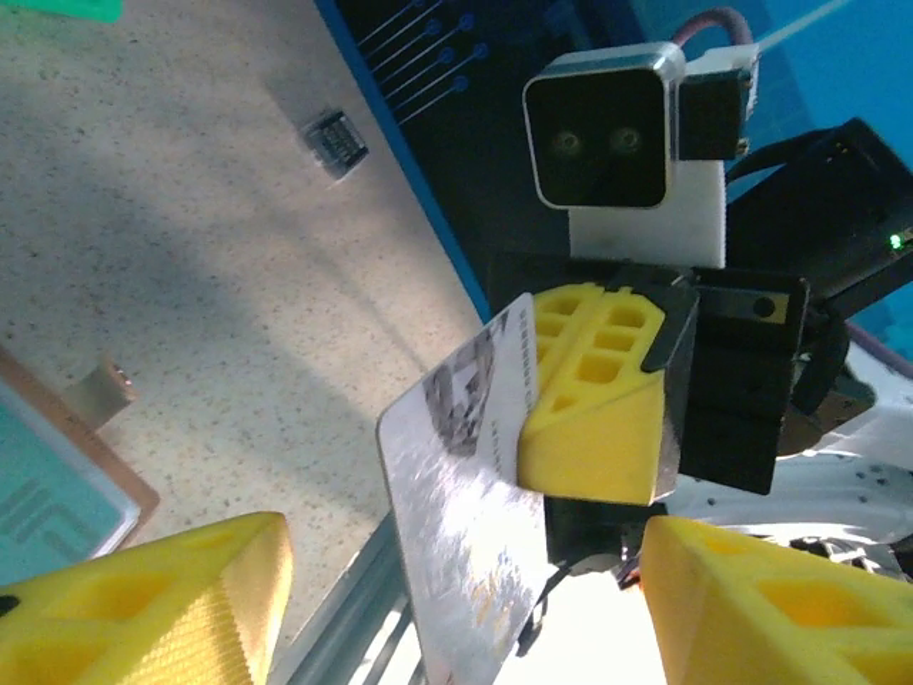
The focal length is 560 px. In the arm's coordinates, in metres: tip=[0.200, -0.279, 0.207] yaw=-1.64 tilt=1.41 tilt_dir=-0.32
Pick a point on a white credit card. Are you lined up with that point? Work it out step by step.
White credit card: pixel (471, 528)
Going straight down, the gripper lands at: (436, 553)
Error right in the image ≈ 0.011 m
Error up in the image ≈ 0.010 m
Image right, in the arm's axes = (cos(yaw), sin(yaw)) = (cos(-1.64), sin(-1.64)) = (-0.069, -0.998)
Image up, in the arm's axes = (-sin(yaw), cos(yaw)) = (0.998, -0.069)
Move = error right × image right + error up × image up = 0.011 × (-0.069, -0.998) + 0.010 × (0.998, -0.069) = (0.009, -0.012) m
Goal = tip + move = (0.200, -0.279) + (0.009, -0.012) = (0.209, -0.291) m
Length of the move = √(0.009² + (-0.012)²) = 0.015 m
Lined up (within 0.02 m)? 0.015 < 0.02, so yes
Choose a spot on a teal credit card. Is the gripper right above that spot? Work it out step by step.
Teal credit card: pixel (64, 513)
Going straight down, the gripper lands at: (436, 553)
Error right in the image ≈ 0.002 m
Error up in the image ≈ 0.061 m
Image right, in the arm's axes = (cos(yaw), sin(yaw)) = (cos(-1.64), sin(-1.64)) = (-0.069, -0.998)
Image up, in the arm's axes = (-sin(yaw), cos(yaw)) = (0.998, -0.069)
Move = error right × image right + error up × image up = 0.002 × (-0.069, -0.998) + 0.061 × (0.998, -0.069) = (0.061, -0.006) m
Goal = tip + move = (0.200, -0.279) + (0.061, -0.006) = (0.261, -0.285) m
Length of the move = √(0.061² + (-0.006)²) = 0.061 m
Lined up (within 0.02 m)? 0.061 ≥ 0.02, so no
